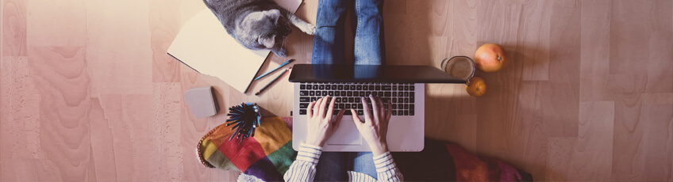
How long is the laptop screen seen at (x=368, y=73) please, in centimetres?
39.8 centimetres
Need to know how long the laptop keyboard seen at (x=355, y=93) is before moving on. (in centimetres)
28.7 centimetres
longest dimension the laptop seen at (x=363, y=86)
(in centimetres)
42.2 centimetres
